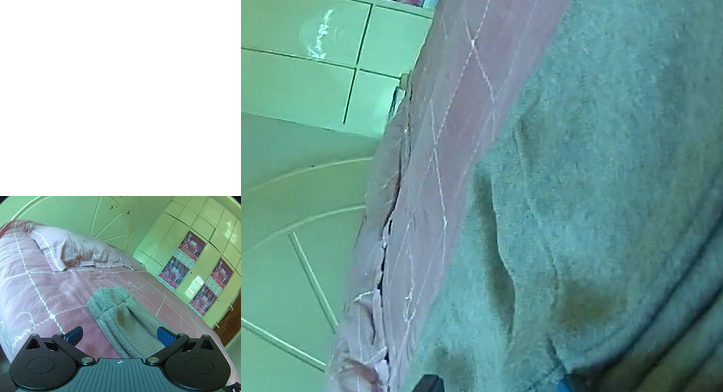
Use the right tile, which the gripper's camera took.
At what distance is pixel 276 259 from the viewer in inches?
57.67

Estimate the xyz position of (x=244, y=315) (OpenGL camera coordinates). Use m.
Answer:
(-0.643, -0.302, -1.274)

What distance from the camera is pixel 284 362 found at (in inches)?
47.43

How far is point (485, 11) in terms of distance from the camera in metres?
0.592

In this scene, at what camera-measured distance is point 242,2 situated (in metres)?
1.788

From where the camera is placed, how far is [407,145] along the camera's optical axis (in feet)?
4.310

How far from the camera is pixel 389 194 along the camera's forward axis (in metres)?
1.236

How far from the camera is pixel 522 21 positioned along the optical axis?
446 mm

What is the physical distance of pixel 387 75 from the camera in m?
2.066

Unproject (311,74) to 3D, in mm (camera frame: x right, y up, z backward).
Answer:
(-690, 506, -2012)

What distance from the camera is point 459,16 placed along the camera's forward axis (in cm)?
81.2

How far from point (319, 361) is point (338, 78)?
1210mm

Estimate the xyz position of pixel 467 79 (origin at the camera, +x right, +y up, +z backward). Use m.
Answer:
(-0.018, 0.141, -0.622)

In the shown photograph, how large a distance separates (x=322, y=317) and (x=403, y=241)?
25.56 inches

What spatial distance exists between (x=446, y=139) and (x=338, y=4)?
1.453 meters
